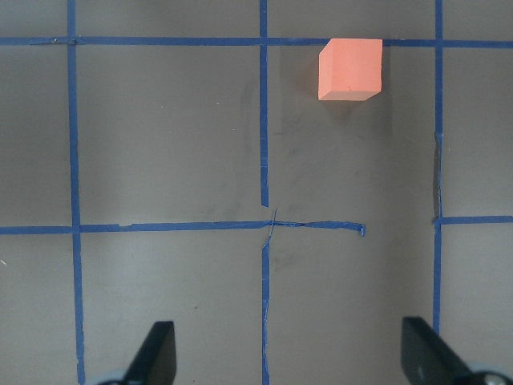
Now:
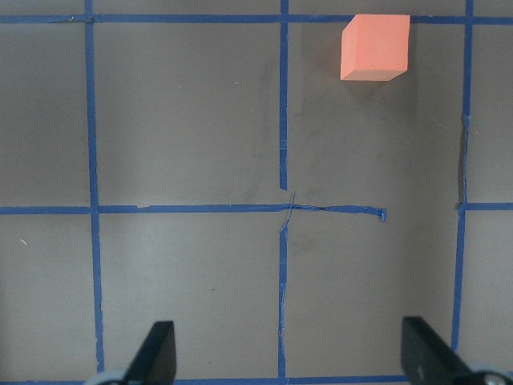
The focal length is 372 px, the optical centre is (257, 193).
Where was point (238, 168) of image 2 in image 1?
[220, 185]
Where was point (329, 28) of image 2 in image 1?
[307, 51]
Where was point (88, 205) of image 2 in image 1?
[70, 225]
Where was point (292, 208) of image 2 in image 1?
[273, 225]
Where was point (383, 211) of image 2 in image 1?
[362, 226]
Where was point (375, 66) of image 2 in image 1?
[350, 88]
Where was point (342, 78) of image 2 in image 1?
[320, 98]
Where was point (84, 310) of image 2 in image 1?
[65, 331]
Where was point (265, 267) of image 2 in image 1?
[248, 284]
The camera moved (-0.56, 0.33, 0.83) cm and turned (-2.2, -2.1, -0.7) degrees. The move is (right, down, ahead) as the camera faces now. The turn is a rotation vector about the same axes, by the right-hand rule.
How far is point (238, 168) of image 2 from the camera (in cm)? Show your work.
Match in image 1: (220, 185)
Lens distortion: small
Without the rotation = (220, 185) rotated by (2.2, 2.1, 0.7) degrees = (234, 170)
Disparity in x = 234 - 238 = -4 px, too small to triangulate
Estimated depth ≈ 48.0 cm
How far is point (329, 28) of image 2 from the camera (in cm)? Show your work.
Match in image 1: (307, 51)
Lens distortion: small
Without the rotation = (307, 51) rotated by (2.2, 2.1, 0.7) degrees = (324, 34)
Disparity in y = 34 - 28 = 6 px, too small to triangulate
Estimated depth ≈ 46.8 cm
